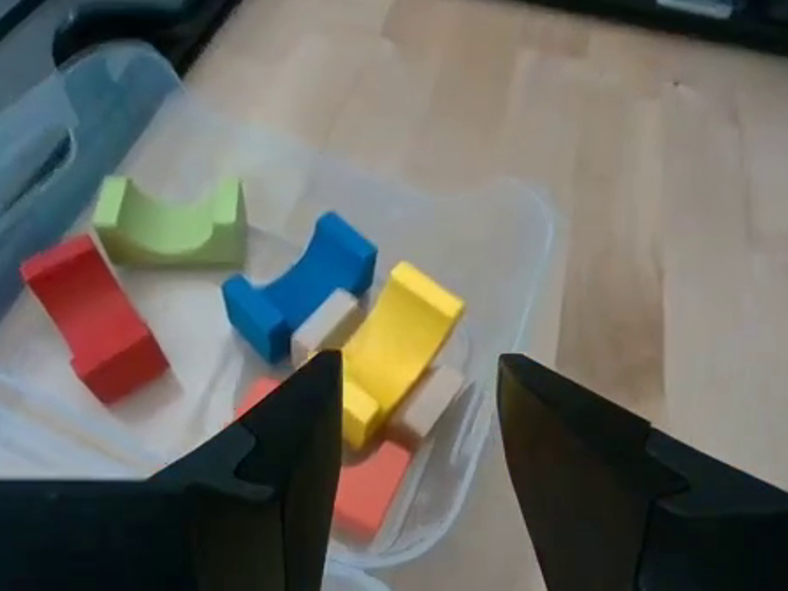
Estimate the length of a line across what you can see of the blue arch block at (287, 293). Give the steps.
Real span ≈ 6.6 cm
Edges: (238, 334), (361, 234)
Span in the image = √((361 - 238)² + (334 - 234)²) = 159 px
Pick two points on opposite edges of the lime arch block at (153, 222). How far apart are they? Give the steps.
Real span ≈ 6.5 cm
Edges: (92, 222), (247, 224)
Span in the image = √((247 - 92)² + (224 - 222)²) = 155 px
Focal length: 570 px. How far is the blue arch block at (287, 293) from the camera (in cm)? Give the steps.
Distance = focal length · real span / span in the image = 570 · 6.6 / 159 = 23.7 cm
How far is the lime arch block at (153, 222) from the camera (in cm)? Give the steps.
Distance = focal length · real span / span in the image = 570 · 6.5 / 155 = 23.9 cm
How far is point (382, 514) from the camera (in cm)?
18.3
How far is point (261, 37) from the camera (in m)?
0.378
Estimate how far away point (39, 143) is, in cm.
22.1
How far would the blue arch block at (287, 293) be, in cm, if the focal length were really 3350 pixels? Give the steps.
Distance = focal length · real span / span in the image = 3350 · 6.6 / 159 = 139.1 cm
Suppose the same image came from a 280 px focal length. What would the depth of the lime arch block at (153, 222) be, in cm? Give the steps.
Distance = focal length · real span / span in the image = 280 · 6.5 / 155 = 11.7 cm
